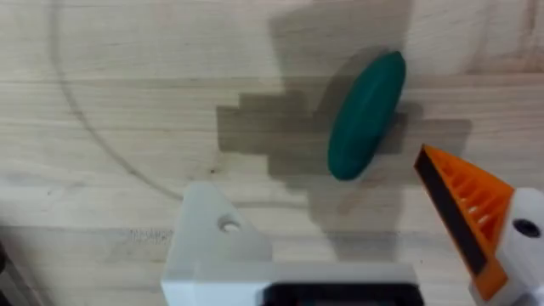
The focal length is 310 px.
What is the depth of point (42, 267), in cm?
29.8
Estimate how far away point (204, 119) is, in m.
0.22
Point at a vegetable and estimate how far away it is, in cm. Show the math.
Location: (367, 115)
Endpoints: (334, 176), (398, 51)
Size in the image = √((398 - 334)² + (176 - 51)²) = 140 px
True size ≈ 8.9 cm
Depth = focal length · true size / size in the image = 310 · 8.9 / 140 = 19.7 cm
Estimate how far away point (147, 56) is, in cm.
20.9
